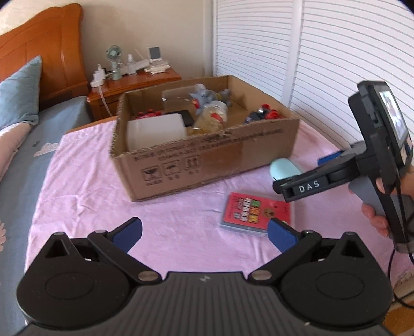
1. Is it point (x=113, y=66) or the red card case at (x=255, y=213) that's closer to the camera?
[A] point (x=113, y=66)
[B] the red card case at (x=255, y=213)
[B]
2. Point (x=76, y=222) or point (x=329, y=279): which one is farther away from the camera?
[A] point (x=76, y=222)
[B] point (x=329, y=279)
[A]
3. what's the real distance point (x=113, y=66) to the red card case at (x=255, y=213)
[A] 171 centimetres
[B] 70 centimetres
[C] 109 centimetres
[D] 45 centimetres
[C]
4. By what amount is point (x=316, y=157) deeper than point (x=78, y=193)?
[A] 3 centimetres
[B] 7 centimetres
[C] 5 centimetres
[C]
